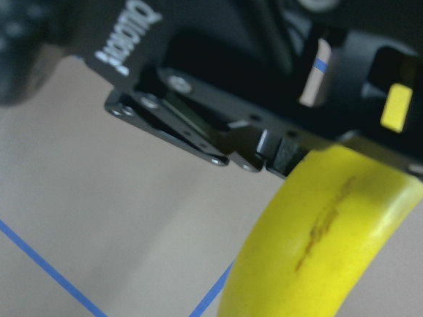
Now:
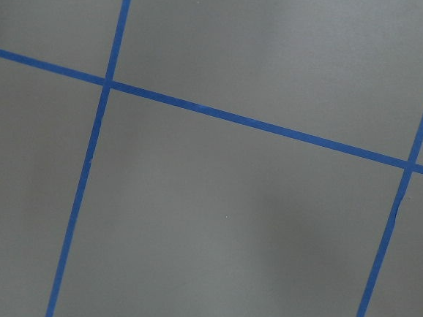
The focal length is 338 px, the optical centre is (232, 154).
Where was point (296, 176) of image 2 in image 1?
out of view
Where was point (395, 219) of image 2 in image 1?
out of view
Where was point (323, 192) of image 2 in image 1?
out of view
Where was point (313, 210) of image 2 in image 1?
out of view
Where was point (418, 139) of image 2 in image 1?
out of view
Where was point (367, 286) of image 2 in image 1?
out of view
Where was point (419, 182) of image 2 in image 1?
out of view
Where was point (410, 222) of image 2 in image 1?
out of view
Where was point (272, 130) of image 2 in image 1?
out of view
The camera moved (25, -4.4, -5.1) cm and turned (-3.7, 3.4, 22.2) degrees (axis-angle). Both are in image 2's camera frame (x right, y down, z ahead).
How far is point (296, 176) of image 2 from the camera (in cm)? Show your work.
Same point in image 1: out of view, so can't triangulate
Depth by eye ≈ 42.5 cm
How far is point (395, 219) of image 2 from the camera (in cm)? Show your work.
Same point in image 1: out of view, so can't triangulate
Depth by eye ≈ 42.0 cm
